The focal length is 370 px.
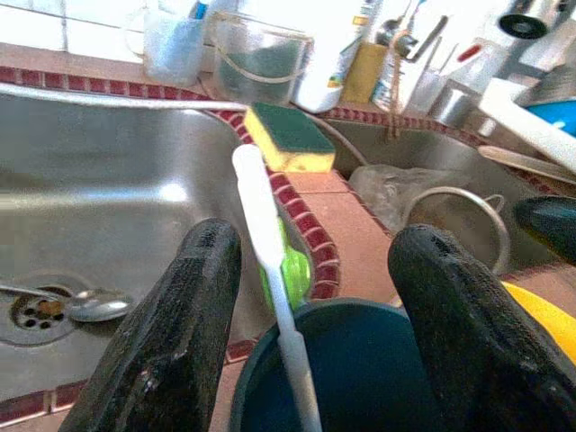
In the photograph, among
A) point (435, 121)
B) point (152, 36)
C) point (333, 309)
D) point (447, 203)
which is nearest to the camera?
point (333, 309)

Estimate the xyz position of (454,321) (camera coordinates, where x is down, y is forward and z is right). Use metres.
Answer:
(0.021, 0.071, 0.032)

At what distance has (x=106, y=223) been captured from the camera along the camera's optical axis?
43.8cm

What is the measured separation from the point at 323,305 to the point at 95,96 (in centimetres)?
35.4

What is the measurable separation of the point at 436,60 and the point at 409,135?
126 mm

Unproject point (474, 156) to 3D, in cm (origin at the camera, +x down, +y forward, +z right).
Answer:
(-10.3, 65.1, 32.9)

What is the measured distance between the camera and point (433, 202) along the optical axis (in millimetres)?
610

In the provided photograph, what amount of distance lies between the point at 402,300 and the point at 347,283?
0.542ft

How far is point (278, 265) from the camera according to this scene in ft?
0.33

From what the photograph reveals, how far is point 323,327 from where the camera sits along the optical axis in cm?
12.8

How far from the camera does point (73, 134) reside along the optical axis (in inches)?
15.34

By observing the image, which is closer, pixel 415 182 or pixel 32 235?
pixel 32 235

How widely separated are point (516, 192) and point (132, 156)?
1.953ft

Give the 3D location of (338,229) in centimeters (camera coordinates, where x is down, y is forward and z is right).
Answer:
(1.4, 31.2, 4.0)

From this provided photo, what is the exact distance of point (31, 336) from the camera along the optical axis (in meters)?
0.32

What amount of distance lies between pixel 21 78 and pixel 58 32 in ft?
0.28

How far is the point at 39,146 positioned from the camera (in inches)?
15.08

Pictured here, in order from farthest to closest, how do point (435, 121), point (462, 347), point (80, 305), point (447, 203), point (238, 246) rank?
point (435, 121) → point (447, 203) → point (80, 305) → point (238, 246) → point (462, 347)

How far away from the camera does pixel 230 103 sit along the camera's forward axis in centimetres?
41.7

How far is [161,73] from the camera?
415 millimetres

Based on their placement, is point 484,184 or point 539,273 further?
point 484,184

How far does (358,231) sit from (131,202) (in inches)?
11.92

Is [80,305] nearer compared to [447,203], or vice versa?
[80,305]
